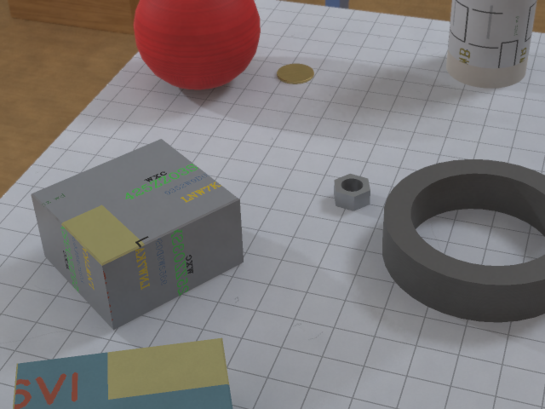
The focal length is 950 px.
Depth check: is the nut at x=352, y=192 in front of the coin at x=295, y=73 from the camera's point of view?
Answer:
yes
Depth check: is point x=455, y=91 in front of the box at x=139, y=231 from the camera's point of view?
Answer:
no
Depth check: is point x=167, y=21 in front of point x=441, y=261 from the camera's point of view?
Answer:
no
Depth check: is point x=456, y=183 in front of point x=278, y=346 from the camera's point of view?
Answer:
no
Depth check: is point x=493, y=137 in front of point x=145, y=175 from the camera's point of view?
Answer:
no
